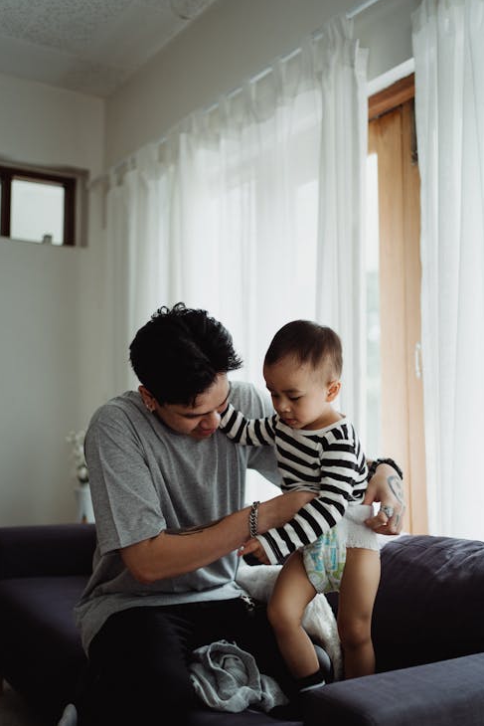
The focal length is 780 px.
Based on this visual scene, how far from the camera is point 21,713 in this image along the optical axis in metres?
2.63

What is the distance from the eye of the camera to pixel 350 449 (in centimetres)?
162

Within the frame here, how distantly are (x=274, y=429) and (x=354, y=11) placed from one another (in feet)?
5.56

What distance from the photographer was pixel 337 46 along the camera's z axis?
2741 millimetres

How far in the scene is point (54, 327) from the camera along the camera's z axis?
4570mm

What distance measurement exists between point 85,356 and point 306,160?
2.22 meters

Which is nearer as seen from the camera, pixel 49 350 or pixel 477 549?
pixel 477 549

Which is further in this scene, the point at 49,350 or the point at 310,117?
the point at 49,350

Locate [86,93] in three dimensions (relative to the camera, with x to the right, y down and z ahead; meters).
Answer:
(-0.95, -1.65, 4.77)

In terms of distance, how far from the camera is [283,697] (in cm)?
161

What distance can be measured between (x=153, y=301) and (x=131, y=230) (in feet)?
1.67

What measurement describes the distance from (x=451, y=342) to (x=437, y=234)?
33 centimetres

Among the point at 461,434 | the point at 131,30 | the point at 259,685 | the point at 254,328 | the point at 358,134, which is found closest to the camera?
the point at 259,685

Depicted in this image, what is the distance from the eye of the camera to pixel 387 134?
116 inches

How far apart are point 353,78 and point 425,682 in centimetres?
206

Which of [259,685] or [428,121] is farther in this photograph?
[428,121]

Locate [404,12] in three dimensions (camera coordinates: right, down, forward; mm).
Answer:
(545, -1171, 2595)

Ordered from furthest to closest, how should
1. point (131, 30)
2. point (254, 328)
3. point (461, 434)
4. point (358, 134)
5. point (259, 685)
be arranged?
point (131, 30) > point (254, 328) > point (358, 134) > point (461, 434) > point (259, 685)

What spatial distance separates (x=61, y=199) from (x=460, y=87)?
3050 millimetres

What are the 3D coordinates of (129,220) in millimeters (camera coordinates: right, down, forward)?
(-618, -785, 4280)

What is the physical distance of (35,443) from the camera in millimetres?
4464

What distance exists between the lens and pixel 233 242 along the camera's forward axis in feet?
11.1

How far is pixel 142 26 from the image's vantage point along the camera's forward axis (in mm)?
3887
